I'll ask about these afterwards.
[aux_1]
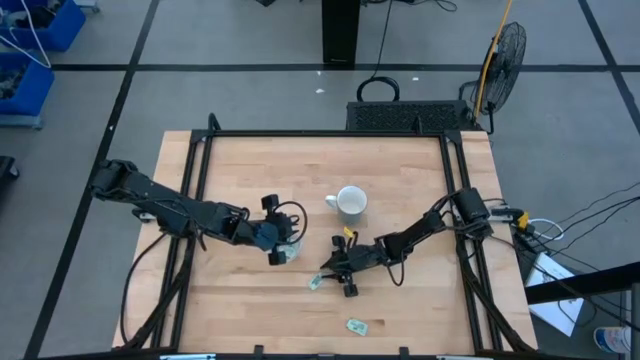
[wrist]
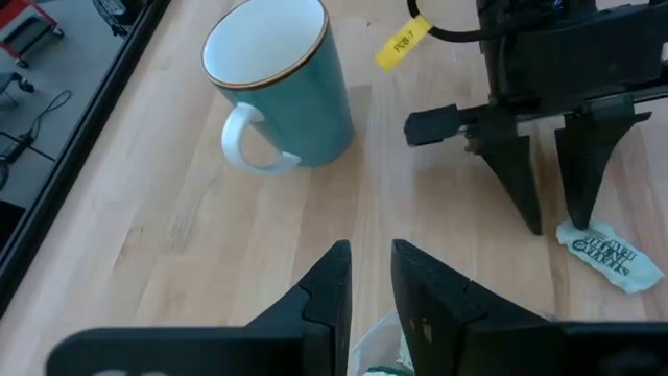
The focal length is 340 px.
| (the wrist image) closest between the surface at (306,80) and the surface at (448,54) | The surface at (306,80) |
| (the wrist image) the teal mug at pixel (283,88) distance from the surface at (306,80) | 1.6 centimetres |
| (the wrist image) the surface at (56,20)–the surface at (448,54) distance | 375.6 centimetres |
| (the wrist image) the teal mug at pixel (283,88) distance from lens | 21.7 centimetres |
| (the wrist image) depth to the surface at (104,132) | 43.0 centimetres |
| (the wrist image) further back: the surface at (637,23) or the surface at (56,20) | The surface at (56,20) |
